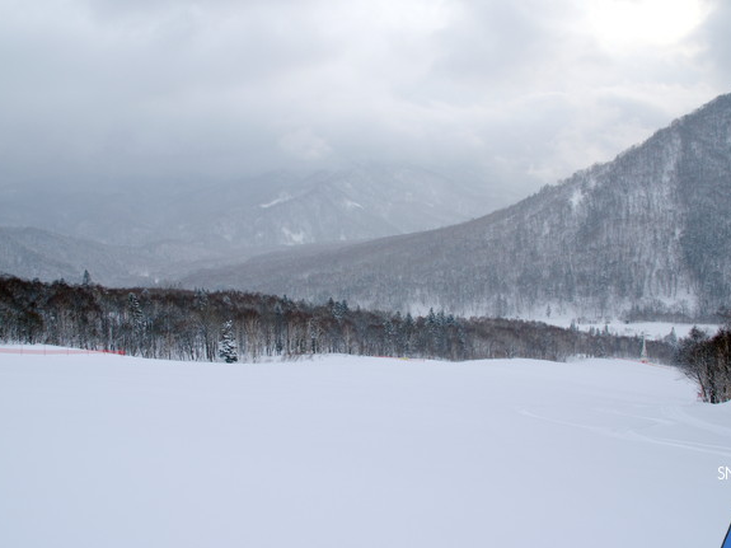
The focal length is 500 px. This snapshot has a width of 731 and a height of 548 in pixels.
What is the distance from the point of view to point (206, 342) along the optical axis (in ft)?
250

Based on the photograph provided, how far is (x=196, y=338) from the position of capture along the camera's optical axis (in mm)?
79299

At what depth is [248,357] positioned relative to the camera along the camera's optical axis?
76.1 meters

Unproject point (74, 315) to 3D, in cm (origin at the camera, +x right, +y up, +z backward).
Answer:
(-4195, -599, -7227)

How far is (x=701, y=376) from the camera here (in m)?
32.1

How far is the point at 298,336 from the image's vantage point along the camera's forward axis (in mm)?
78575

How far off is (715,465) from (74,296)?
8681 centimetres

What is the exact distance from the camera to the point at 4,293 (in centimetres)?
6757

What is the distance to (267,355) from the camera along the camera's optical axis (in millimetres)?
79520

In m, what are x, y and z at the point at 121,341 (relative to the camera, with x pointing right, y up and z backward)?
(-36.89, -10.12, -75.79)

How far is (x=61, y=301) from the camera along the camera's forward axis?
72.1 m

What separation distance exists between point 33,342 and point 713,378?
236ft

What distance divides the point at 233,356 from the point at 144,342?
2199 cm

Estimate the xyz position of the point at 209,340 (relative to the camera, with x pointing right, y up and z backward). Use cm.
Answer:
(-2371, -995, -7590)

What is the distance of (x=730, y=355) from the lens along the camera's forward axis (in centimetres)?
3052
